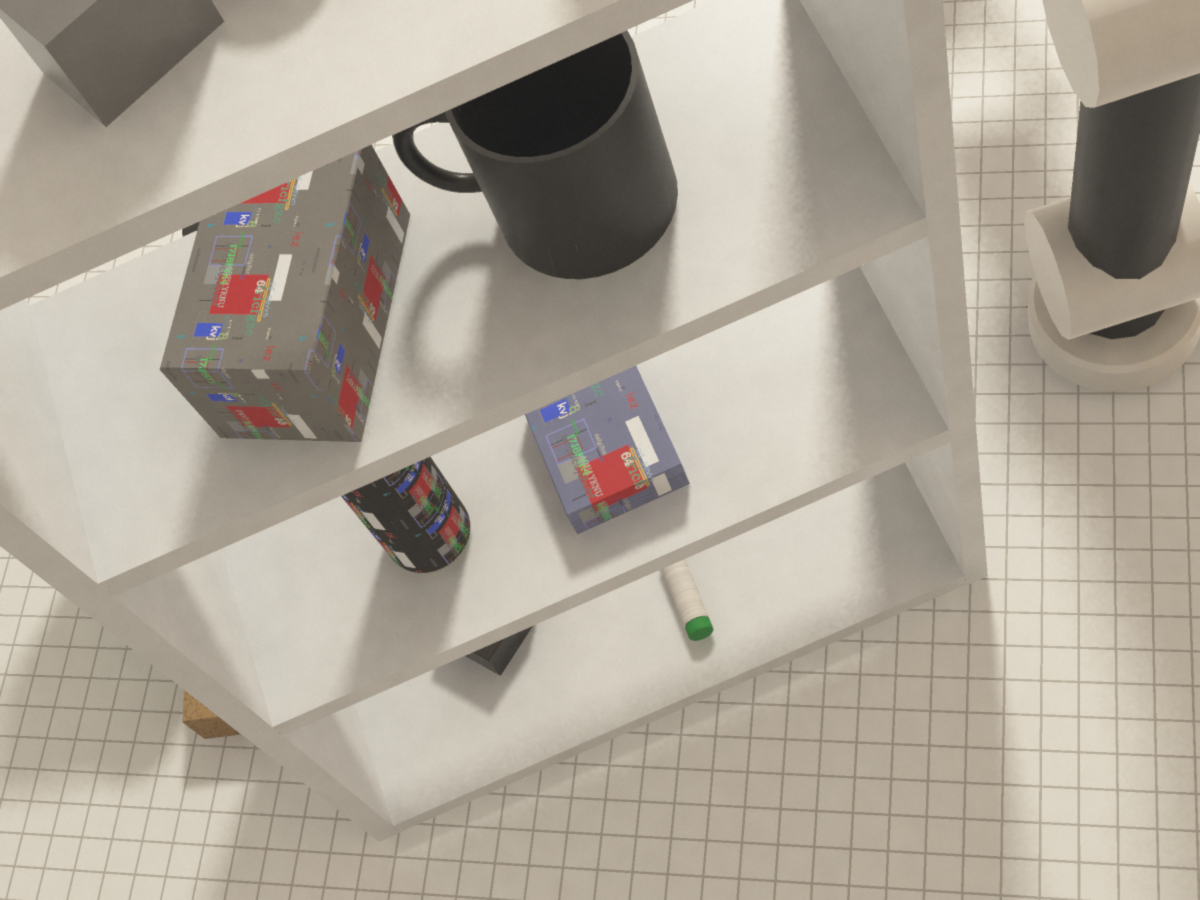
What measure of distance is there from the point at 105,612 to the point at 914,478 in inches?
23.78

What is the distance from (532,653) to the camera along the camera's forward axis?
1.275 metres

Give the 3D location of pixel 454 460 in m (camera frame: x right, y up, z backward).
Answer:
(-0.089, -0.006, -1.101)

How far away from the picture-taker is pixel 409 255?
90.1 cm

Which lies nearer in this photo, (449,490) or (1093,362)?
(449,490)

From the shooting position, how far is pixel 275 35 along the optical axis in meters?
0.685

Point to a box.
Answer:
(606, 450)

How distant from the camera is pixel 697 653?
4.094 feet

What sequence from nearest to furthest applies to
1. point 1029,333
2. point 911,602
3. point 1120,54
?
point 1120,54
point 911,602
point 1029,333

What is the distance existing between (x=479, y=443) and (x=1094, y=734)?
0.446 metres

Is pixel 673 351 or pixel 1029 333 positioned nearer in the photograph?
pixel 673 351

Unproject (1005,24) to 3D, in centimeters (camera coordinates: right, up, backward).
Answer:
(32.4, 34.0, -144.6)

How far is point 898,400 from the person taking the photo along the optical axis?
105.4 cm

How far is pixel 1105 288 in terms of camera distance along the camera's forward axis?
1.191 meters

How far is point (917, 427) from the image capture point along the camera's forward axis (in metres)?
1.043

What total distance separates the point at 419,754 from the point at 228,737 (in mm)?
155

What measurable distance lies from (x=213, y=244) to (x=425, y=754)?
522 millimetres

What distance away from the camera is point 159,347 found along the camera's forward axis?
0.910m
